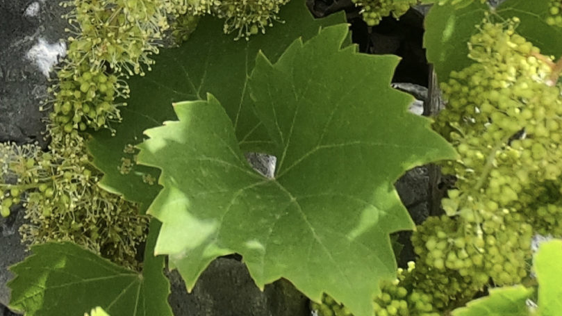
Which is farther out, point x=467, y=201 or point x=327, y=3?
point x=327, y=3
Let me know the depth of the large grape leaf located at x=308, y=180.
453mm
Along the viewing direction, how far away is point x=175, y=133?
442mm
